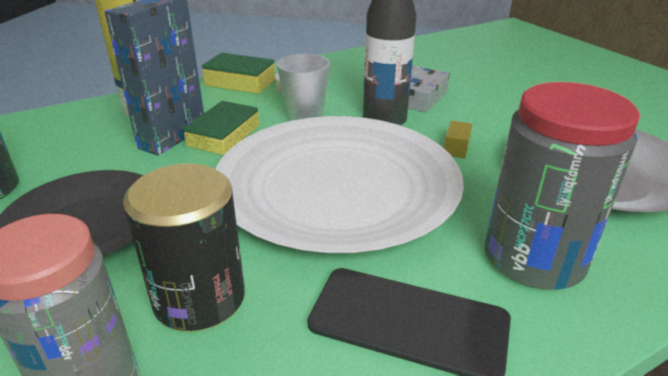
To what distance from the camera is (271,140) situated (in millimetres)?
615

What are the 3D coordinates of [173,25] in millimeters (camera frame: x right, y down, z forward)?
(-179, -181, 579)

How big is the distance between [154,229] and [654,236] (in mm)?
450

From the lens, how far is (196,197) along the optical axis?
0.35 m

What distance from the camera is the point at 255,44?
2850 millimetres

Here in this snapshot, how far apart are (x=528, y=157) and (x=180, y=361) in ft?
0.96

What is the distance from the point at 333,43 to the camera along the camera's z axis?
9.399ft

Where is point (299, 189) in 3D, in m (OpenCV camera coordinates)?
(-0.037, 0.001, 0.551)

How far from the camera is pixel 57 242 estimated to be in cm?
27.8

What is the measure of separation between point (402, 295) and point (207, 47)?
103.96 inches

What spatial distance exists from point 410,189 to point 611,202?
8.07 inches

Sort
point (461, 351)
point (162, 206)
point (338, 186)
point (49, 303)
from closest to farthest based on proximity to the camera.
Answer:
point (49, 303), point (162, 206), point (461, 351), point (338, 186)

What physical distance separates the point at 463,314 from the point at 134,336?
252 mm

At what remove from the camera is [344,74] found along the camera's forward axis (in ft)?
2.71

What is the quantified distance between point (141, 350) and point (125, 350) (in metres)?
0.06

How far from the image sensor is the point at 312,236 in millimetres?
475

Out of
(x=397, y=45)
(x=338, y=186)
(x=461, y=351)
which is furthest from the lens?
(x=397, y=45)

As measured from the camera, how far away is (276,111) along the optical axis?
71.6cm

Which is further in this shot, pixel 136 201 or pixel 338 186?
pixel 338 186

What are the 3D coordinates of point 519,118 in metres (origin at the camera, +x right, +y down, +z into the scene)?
(0.141, -0.053, 0.394)

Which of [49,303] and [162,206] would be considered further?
[162,206]

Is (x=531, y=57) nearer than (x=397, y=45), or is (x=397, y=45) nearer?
(x=397, y=45)

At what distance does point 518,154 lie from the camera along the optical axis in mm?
390
